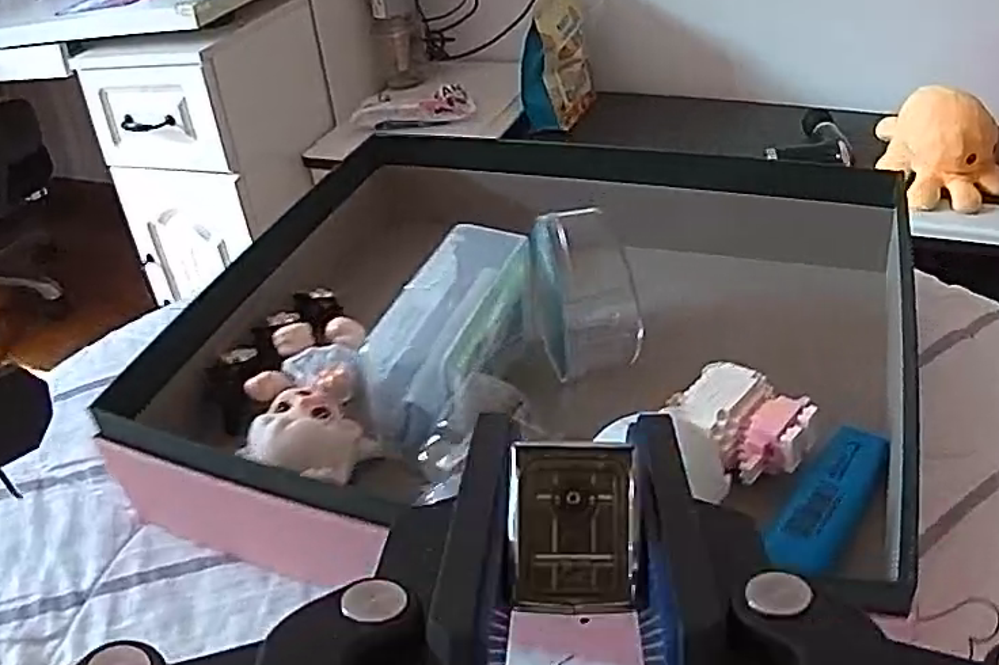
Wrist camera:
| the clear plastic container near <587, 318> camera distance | 334 millimeters. |
